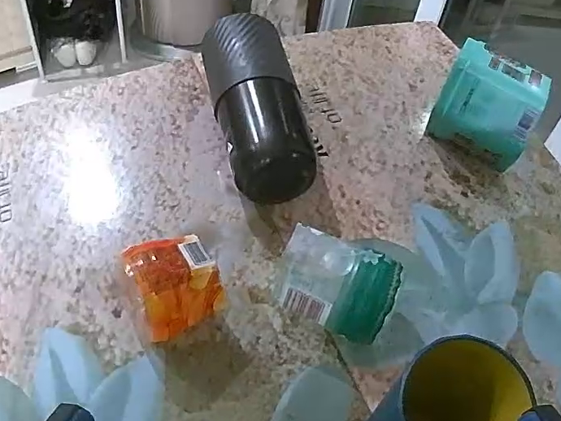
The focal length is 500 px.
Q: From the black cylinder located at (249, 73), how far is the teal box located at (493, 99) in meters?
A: 0.210 m
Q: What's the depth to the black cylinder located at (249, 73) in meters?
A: 0.382 m
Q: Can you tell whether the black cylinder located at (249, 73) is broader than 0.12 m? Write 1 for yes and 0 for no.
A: 0
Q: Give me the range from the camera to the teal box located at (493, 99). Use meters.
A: 0.400 m
